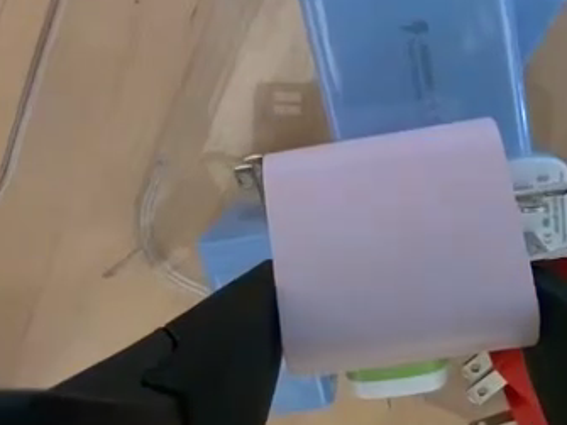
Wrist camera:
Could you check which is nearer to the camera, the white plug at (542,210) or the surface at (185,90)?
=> The white plug at (542,210).
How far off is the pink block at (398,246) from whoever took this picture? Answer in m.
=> 0.093 meters.
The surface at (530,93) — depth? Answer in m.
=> 0.168 meters.
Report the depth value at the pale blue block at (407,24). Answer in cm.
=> 11.5 centimeters.
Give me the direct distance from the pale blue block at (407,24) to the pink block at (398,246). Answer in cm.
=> 5.2 centimeters.
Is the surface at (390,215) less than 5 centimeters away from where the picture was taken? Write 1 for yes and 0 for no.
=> 0
